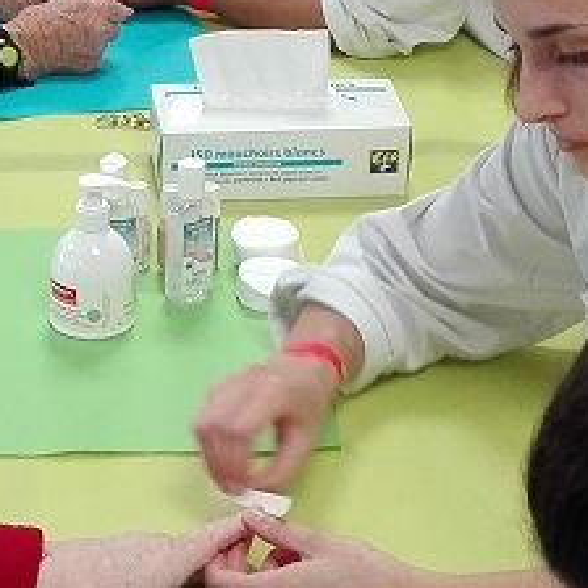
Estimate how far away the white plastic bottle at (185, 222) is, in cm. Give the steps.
Endpoints: (189, 157), (189, 306)
Real size ≈ 14.1 cm
Size in the image = 306 − 157 = 149 px
Focal length ≈ 2070 px
Distance = focal length × real size ÷ size in the image = 2070 × 14.1 ÷ 149 = 195.9 cm
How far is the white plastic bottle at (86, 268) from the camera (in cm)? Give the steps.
Endpoints: (95, 175), (89, 342)
Real size ≈ 15.2 cm
Size in the image = √((95 − 89)² + (342 − 175)²) = 167 px
Distance = focal length × real size ÷ size in the image = 2070 × 15.2 ÷ 167 = 188.4 cm
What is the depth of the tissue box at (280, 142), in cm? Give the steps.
Endpoints: (151, 139), (411, 139)
Real size ≈ 27.3 cm
Size in the image = 411 − 151 = 260 px
Distance = focal length × real size ÷ size in the image = 2070 × 27.3 ÷ 260 = 217.3 cm
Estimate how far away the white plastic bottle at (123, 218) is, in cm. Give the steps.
Endpoints: (113, 151), (144, 272)
Real size ≈ 11.9 cm
Size in the image = √((144 − 113)² + (272 − 151)²) = 125 px
Distance = focal length × real size ÷ size in the image = 2070 × 11.9 ÷ 125 = 197.1 cm
